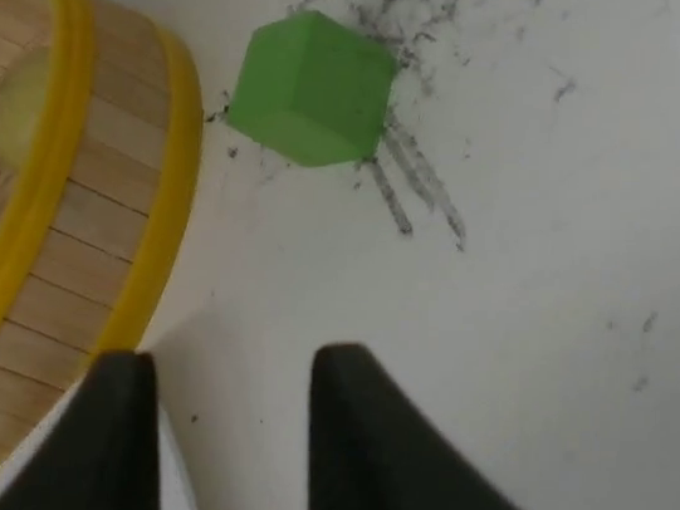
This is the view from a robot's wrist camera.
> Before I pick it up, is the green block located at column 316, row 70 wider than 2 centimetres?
Yes
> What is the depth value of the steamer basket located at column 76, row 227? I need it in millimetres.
403 millimetres
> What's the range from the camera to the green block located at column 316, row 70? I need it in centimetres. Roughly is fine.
34 centimetres
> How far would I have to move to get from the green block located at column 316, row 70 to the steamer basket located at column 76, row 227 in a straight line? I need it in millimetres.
112 millimetres
